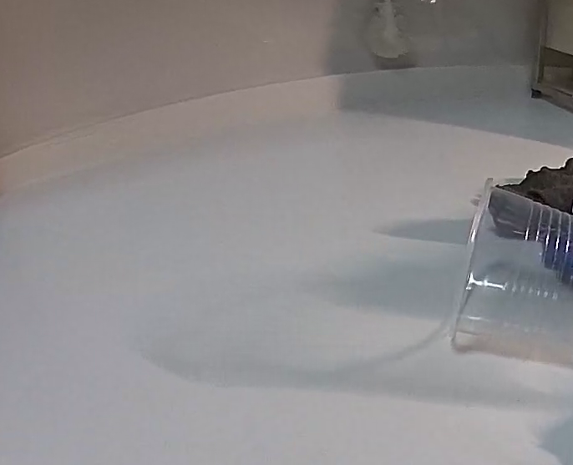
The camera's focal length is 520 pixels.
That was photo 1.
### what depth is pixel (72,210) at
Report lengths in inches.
16.2 inches

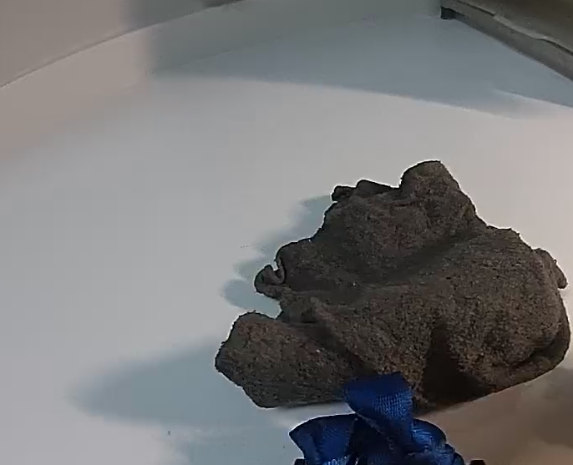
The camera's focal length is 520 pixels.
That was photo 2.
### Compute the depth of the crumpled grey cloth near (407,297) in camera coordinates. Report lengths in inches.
4.8 inches

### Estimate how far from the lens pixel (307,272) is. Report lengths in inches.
6.7 inches

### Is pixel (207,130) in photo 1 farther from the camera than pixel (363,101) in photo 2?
yes

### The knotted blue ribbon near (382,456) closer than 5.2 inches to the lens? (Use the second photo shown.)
yes

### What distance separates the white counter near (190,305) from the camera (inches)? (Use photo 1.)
10.2 inches

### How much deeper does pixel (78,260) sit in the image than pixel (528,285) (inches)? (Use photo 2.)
3.8 inches

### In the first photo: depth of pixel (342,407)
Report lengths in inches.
7.3 inches

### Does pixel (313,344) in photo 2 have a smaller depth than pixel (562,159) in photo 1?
yes

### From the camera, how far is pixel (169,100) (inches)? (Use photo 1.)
20.4 inches

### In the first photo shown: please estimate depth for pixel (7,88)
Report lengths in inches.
18.6 inches

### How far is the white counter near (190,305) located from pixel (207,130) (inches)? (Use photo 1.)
12.2 inches

